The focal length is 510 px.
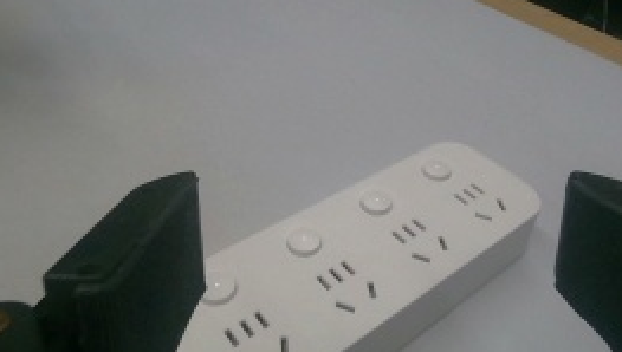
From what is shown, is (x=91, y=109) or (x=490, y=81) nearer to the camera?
(x=91, y=109)

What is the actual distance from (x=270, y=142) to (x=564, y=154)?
19.1 cm

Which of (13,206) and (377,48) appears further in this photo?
(377,48)

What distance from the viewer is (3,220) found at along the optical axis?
0.869ft

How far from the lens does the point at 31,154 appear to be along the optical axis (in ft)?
1.003

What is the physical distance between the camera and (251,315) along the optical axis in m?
0.192

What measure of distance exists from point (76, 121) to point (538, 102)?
1.060ft

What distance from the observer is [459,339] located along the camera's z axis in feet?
0.734

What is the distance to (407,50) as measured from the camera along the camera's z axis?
17.02 inches

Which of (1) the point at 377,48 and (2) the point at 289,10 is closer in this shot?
(1) the point at 377,48

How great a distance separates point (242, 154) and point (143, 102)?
90 millimetres

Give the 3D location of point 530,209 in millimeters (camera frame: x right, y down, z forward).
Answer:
(105, 16, 242)

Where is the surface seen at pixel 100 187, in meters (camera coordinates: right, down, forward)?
(-0.116, 0.006, 0.286)

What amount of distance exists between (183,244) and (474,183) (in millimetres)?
196

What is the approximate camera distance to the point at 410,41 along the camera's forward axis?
0.445m

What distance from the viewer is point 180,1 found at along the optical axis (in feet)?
1.590

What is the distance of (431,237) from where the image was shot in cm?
22.5

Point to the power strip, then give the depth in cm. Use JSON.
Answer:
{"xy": [358, 277], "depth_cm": 20.7}
